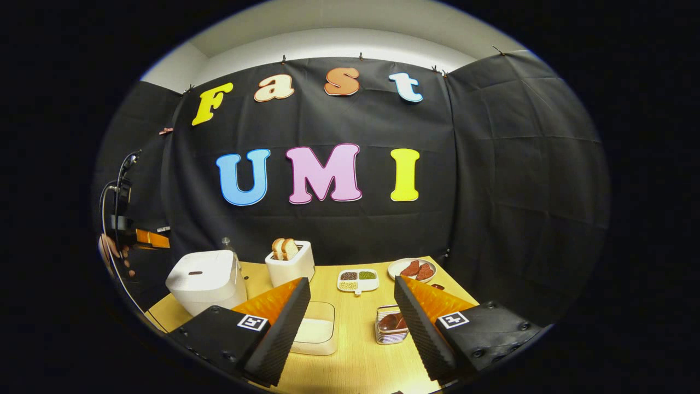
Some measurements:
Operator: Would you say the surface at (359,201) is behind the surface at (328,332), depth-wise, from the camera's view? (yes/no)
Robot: yes
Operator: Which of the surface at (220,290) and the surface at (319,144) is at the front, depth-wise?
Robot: The surface at (220,290) is nearer the lens.
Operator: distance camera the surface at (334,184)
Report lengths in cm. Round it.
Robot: Estimated at 84 cm.
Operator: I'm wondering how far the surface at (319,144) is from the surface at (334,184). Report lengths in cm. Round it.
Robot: The distance is about 24 cm.
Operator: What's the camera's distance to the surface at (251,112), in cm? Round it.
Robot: Somewhere near 71 cm.
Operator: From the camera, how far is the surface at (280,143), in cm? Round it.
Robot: Roughly 77 cm.
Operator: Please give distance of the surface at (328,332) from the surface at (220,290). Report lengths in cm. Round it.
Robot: About 32 cm, straight-line.
